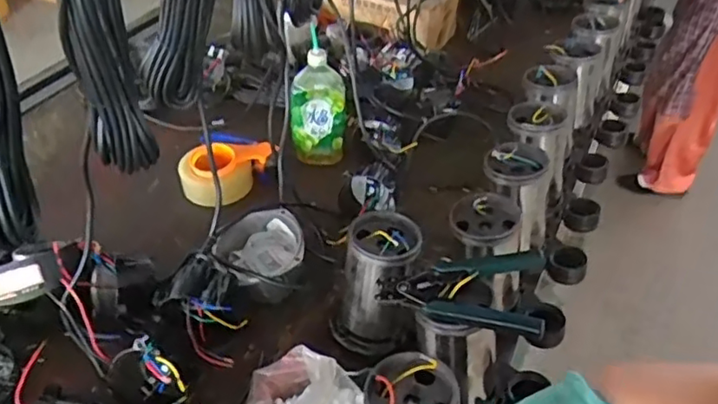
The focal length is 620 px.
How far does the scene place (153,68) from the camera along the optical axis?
0.70 meters

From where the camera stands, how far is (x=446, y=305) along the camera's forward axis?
2.111 ft

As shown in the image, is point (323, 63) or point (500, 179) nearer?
point (500, 179)

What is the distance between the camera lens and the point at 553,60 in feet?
3.54

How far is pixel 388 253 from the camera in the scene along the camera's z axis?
74.3 centimetres

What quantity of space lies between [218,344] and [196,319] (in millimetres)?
59

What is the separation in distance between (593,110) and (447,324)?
72.0cm

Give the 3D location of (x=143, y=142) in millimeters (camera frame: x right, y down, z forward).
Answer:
(-223, -61, 638)

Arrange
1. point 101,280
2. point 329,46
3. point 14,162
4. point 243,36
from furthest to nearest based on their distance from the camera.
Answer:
point 329,46 > point 101,280 > point 243,36 > point 14,162

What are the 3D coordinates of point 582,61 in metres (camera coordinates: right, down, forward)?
(0.385, -0.243, 1.065)

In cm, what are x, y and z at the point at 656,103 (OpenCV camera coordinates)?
(105.7, -34.9, 219.0)

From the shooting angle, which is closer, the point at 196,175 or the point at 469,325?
the point at 469,325

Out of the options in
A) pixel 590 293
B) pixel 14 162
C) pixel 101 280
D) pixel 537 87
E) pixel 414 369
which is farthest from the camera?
pixel 590 293

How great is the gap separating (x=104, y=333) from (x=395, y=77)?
0.66 m

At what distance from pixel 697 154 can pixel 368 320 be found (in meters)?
1.81

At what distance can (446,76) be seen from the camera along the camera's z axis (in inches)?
48.40

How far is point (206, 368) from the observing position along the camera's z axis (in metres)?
0.79

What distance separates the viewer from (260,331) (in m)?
0.84

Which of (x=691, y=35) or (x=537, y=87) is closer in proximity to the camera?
(x=537, y=87)

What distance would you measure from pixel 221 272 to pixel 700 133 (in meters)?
1.91

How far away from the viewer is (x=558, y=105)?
976 millimetres

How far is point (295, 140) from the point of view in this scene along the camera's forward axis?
43.23 inches

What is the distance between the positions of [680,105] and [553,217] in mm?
1489
